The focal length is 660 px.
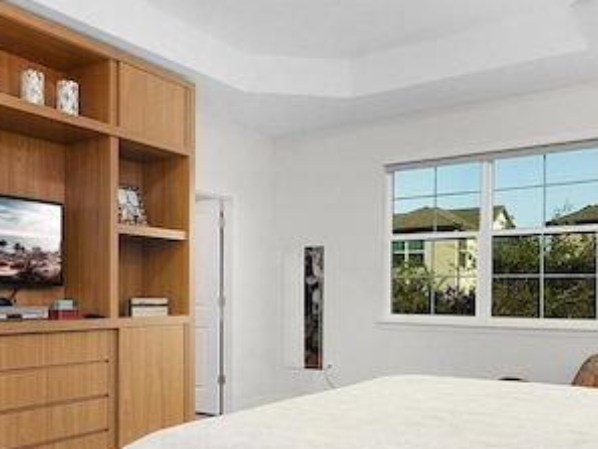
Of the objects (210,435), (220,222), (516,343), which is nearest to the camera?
(210,435)

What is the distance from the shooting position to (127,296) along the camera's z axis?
4665 mm

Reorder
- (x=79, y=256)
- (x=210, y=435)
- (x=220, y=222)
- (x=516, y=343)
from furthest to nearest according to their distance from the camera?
(x=220, y=222) → (x=516, y=343) → (x=79, y=256) → (x=210, y=435)

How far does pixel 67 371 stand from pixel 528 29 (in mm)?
3559

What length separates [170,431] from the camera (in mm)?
1915

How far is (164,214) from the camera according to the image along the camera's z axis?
4703 millimetres

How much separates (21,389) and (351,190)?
3346mm

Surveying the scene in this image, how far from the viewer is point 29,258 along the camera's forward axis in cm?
386

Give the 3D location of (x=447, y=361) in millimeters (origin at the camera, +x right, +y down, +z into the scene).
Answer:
(1183, 1099, 5207)

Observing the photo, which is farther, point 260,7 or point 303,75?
point 303,75

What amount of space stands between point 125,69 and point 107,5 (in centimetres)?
38

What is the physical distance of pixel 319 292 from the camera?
5988 millimetres

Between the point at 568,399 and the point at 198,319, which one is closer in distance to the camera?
the point at 568,399

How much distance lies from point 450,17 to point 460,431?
3233 mm

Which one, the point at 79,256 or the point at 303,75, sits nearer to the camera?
the point at 79,256

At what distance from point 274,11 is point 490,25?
1.43m

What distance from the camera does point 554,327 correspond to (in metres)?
4.74

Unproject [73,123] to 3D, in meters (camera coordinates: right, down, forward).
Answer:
(-1.29, -0.56, 3.86)

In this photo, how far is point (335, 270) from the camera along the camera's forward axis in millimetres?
5906

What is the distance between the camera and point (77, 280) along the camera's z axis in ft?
13.6

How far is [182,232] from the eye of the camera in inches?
181

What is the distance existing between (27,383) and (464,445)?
257 centimetres

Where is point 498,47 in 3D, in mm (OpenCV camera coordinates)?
(1321, -1156, 4575)
